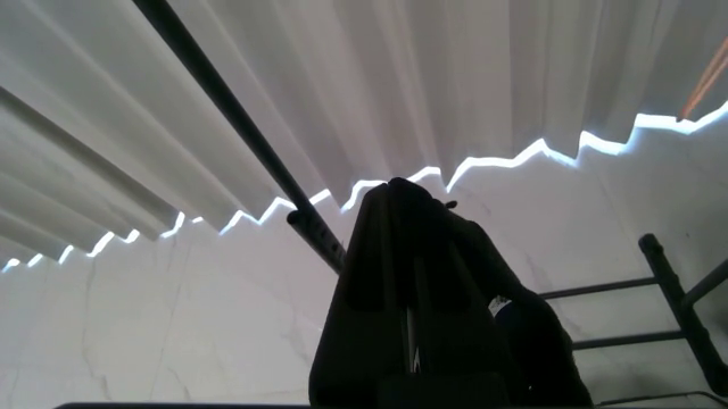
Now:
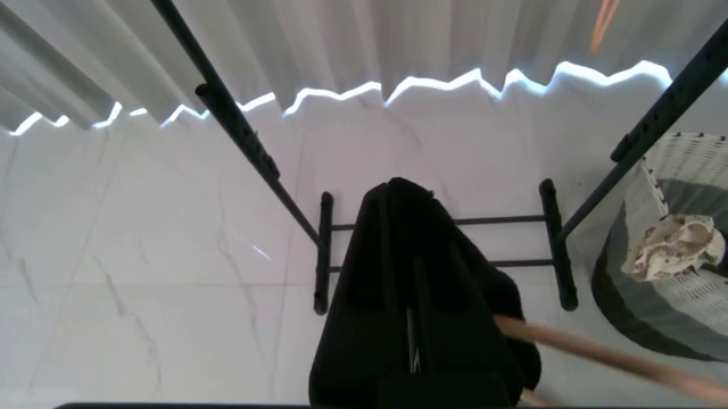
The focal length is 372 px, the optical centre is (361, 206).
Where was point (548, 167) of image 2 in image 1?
[646, 224]
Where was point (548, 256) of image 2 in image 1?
[675, 326]
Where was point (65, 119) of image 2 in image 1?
[135, 234]
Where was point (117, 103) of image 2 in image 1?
[181, 213]
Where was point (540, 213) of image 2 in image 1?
[649, 274]
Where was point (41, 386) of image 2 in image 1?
out of view
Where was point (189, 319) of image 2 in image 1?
out of view
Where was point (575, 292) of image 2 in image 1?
[726, 371]
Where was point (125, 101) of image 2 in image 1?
[188, 211]
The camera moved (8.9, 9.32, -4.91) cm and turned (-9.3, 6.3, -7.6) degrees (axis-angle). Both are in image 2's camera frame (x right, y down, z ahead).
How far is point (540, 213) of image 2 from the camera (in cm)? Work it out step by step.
Match in image 1: (649, 274)
Lens distortion: small
Without the rotation = (649, 274) rotated by (9.3, -6.3, 7.6) degrees = (577, 242)
Shift in x = 577 - 540 = 37 px
Pixels from centre = 577 - 361 = 216 px
Depth = (focal length * move right - pixels from centre * move ahead) / shift = (372 * 8.9 - 216 * (-4.91)) / 37 = (3310.8 - (-1060.56)) / 37 = 4371.36 / 37 = 118.1 cm
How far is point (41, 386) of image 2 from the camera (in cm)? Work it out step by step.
Match in image 1: out of view, so can't triangulate
Depth by eye: about 113.7 cm
